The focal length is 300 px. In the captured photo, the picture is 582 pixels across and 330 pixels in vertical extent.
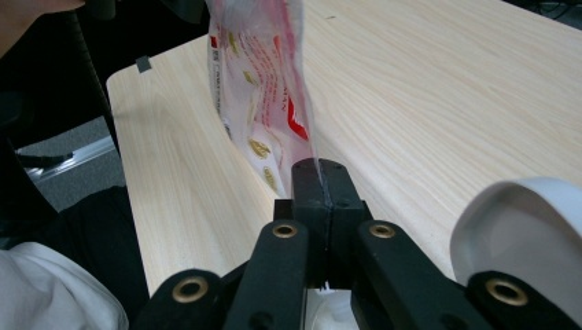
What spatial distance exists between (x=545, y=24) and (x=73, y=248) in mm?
691

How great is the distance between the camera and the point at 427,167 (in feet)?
0.986

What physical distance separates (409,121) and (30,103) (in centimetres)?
48.1

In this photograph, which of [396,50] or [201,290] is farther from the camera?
[396,50]

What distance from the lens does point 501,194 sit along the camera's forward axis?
106 millimetres

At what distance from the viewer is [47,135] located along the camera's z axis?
1.230 m

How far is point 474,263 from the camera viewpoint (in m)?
0.126

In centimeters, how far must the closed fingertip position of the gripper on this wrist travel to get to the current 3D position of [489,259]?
7.6

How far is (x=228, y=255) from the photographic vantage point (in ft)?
0.908

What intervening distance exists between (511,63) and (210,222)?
16.07 inches

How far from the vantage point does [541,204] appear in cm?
9.3

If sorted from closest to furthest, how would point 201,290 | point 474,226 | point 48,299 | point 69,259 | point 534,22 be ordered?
point 201,290 < point 474,226 < point 48,299 < point 69,259 < point 534,22

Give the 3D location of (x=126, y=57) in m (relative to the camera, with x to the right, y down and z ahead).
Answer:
(-0.573, -0.377, 1.038)

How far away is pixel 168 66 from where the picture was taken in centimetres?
48.7

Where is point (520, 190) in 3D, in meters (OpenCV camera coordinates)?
(0.076, 0.009, 0.098)

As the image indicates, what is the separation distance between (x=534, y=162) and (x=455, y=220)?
0.105 meters

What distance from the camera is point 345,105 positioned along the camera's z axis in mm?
370

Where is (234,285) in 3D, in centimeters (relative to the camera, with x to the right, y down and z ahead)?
(-1.2, 2.7, 6.6)

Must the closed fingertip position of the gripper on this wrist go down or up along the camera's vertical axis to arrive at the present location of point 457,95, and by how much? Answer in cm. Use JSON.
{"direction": "up", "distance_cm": 8.9}

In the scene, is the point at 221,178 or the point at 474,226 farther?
the point at 221,178

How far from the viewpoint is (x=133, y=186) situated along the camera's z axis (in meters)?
0.345

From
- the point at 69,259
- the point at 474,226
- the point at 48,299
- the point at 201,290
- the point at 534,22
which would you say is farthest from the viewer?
the point at 534,22

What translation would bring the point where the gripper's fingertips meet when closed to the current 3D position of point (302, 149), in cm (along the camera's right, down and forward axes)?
(-0.4, -1.3, 0.8)

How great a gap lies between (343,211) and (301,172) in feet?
0.093

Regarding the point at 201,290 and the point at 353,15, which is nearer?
the point at 201,290

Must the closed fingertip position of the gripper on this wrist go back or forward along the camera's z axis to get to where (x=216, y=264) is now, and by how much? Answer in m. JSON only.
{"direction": "forward", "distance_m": 0.161}

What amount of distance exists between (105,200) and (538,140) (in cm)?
54.0
